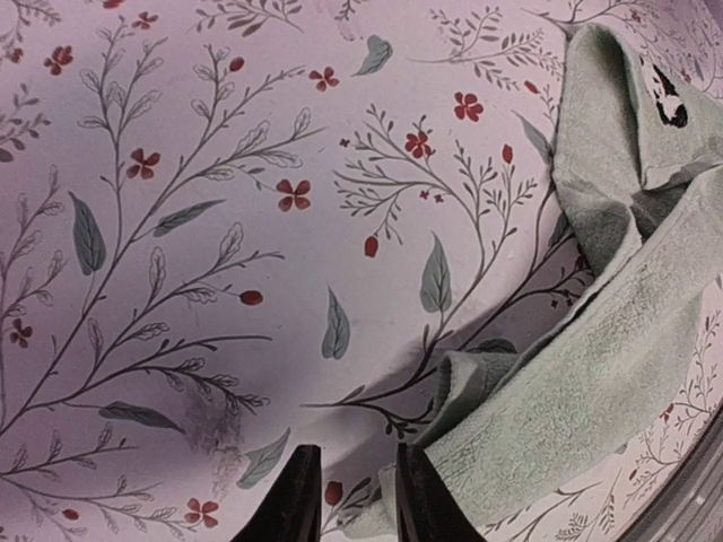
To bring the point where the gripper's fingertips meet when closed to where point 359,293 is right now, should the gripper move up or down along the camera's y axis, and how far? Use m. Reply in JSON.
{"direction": "up", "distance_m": 0.041}

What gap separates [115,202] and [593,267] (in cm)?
21.7

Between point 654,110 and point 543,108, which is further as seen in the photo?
point 654,110

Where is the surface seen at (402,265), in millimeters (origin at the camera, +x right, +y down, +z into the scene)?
(18, 0, 151)

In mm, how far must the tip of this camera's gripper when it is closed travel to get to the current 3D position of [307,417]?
47

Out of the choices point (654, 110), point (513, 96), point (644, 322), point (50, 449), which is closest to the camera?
point (50, 449)

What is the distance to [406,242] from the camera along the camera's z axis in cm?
15.2

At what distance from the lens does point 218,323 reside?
133 millimetres

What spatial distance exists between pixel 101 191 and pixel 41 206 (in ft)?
0.098

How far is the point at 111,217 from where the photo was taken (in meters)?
0.127

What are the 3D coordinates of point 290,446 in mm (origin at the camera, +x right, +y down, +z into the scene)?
(-25, 69, 134)

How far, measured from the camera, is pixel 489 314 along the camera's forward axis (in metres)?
0.158

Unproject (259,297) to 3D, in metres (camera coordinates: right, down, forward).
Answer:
(-0.036, 0.012, 0.137)

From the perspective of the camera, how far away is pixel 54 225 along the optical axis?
0.396 feet

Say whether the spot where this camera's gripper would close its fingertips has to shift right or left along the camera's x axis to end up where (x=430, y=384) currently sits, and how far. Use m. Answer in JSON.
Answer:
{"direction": "right", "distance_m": 0.029}

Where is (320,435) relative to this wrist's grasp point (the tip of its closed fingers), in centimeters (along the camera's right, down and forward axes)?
(-1.5, 1.3, 4.3)

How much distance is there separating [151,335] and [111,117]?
0.091m

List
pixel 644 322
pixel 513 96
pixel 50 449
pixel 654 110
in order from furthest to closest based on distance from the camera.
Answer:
1. pixel 654 110
2. pixel 513 96
3. pixel 644 322
4. pixel 50 449

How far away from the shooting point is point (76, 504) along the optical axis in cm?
11.0

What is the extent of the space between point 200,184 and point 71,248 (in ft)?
0.193

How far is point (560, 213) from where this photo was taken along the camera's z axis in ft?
0.569

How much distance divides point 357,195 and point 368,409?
8.3cm

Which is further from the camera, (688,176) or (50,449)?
(688,176)

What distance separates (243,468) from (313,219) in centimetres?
10.0

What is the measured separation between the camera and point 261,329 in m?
0.137

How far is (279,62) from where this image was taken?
0.148 metres

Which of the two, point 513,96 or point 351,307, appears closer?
point 351,307
